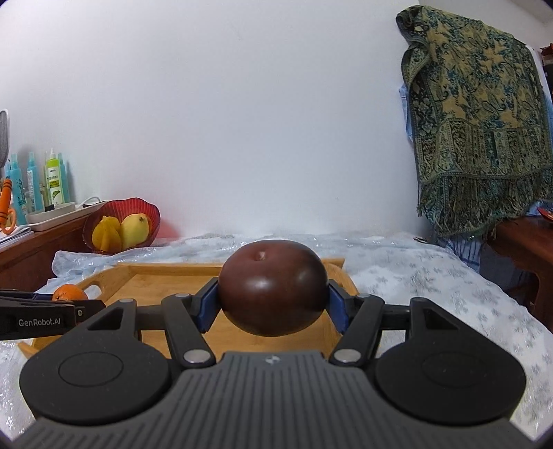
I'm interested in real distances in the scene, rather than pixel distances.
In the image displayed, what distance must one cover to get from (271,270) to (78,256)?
523mm

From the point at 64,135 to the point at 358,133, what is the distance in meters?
1.005

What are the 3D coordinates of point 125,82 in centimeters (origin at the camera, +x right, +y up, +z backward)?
(-46.8, 43.7, -62.5)

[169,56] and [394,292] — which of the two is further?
[169,56]

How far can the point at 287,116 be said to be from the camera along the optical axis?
24.90 inches

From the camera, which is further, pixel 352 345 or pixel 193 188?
pixel 193 188

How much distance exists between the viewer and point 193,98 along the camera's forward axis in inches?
24.95

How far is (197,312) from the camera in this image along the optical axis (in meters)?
0.096

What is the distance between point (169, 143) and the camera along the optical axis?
0.669 meters

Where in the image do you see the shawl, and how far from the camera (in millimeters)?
(477, 131), 489 millimeters

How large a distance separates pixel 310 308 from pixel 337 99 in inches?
24.78

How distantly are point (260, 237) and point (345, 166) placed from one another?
29.2cm

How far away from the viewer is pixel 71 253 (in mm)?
426

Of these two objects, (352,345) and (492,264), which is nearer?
(352,345)

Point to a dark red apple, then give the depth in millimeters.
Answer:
(273,287), 113 millimeters

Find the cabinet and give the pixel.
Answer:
(518, 249)

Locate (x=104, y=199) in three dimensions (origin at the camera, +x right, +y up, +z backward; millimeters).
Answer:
(-566, 72, -724)

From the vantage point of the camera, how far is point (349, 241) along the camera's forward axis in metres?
0.536

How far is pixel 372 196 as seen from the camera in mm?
666

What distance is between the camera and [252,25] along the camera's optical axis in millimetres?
569
